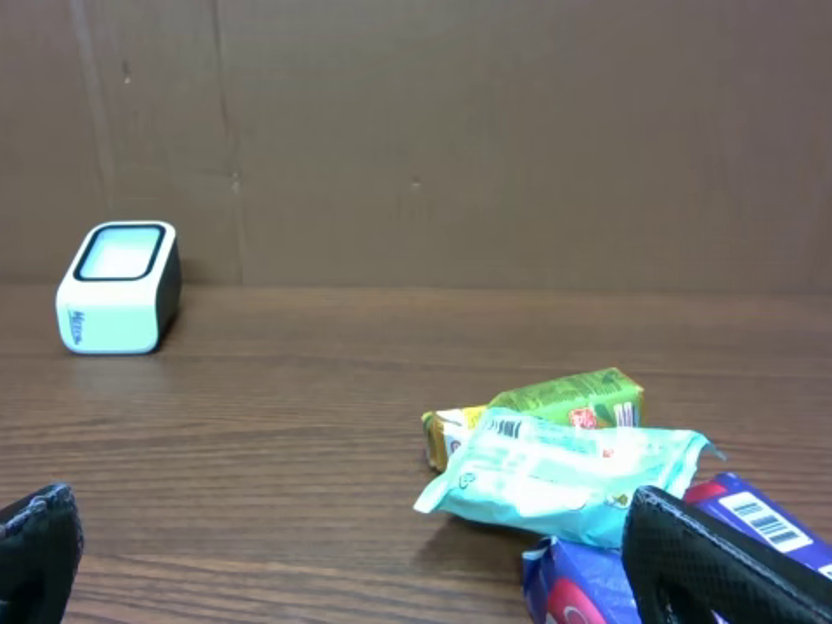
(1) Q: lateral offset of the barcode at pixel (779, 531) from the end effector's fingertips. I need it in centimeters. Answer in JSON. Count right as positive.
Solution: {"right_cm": 19.2}
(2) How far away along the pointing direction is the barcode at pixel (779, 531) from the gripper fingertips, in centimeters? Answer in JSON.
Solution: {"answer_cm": 11.5}
